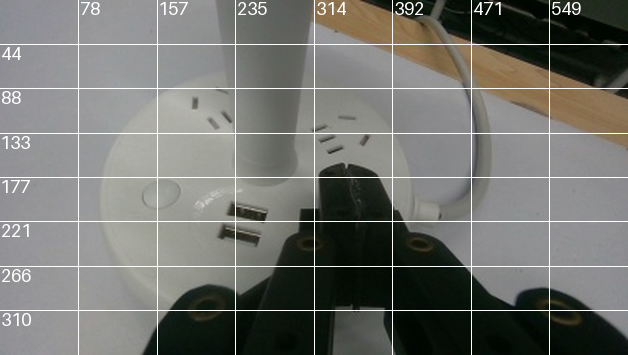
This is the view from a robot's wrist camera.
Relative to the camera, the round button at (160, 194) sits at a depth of 11.0 centimetres.
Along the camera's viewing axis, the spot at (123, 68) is 18.7 centimetres out.
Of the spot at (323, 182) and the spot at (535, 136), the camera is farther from the spot at (535, 136).
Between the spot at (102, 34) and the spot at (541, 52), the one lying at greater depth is the spot at (541, 52).
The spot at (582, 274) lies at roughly 14.6 centimetres from the camera.
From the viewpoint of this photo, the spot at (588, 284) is 14.3 centimetres away.
